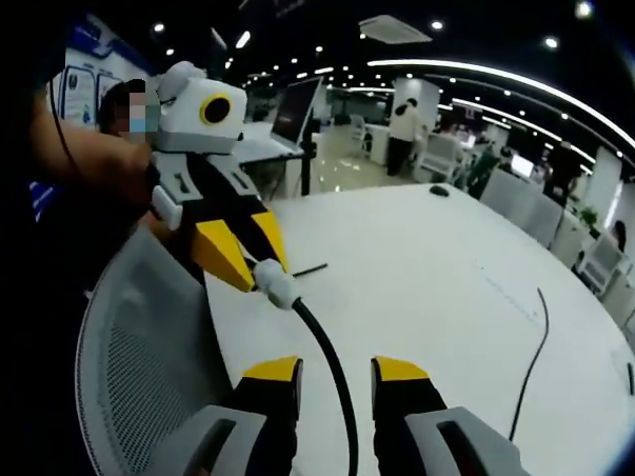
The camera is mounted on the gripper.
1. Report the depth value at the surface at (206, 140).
Around 6.2 in.
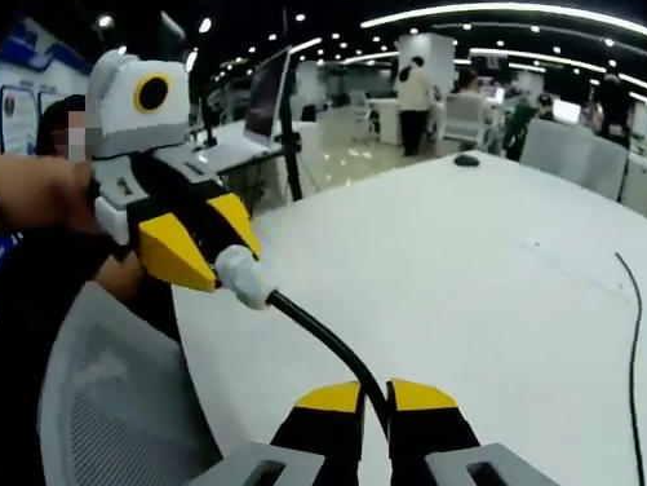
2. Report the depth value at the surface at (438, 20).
Around 150.0 in.
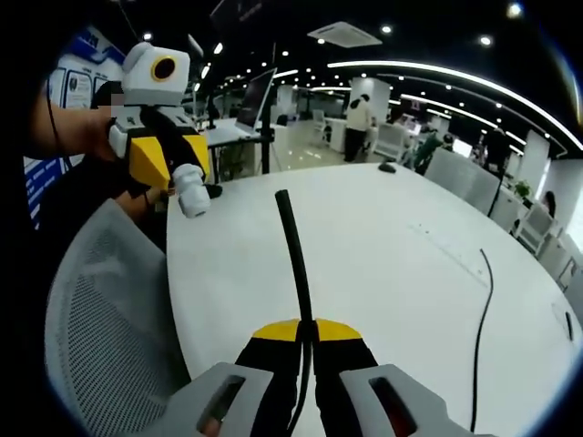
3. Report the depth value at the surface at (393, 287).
Around 12.1 in.
